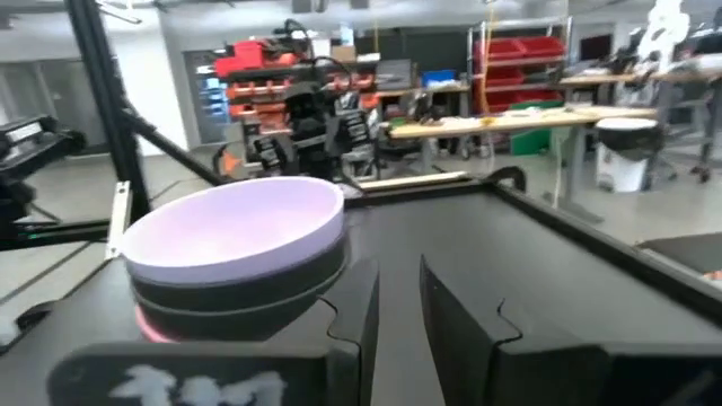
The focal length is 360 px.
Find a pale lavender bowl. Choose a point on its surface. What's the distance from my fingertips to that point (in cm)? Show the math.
Where the fingertips would meet: pixel (397, 266), depth ≈ 10.9 cm
Pale lavender bowl: pixel (229, 235), depth ≈ 31.4 cm
Ahead = object depth − fingertip depth = 31.4 − 10.9 = 20.5 cm
Right of the fingertips ≈ -12.6 cm
Down from the fingertips ≈ 0.8 cm
Distance = √(ahead² + right² + down²) = √(20.5² + (-12.6)² + 0.8²) = 24.1 cm
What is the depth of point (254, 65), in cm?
255.1
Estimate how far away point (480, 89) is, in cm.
456.7
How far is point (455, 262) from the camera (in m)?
0.51
